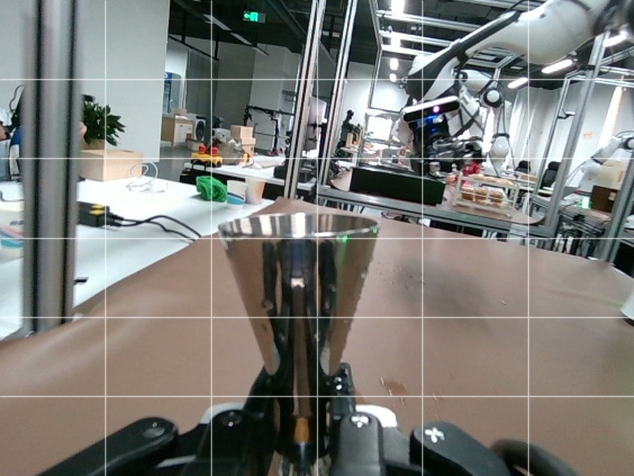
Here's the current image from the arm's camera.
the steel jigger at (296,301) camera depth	0.11 meters
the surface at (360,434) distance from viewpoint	0.11 meters
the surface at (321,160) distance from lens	2.26 meters
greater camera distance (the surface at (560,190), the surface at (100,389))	The surface at (560,190)
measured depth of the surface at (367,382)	0.53 meters
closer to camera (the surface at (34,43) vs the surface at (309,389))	The surface at (309,389)
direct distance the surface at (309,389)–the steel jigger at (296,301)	0.03 meters
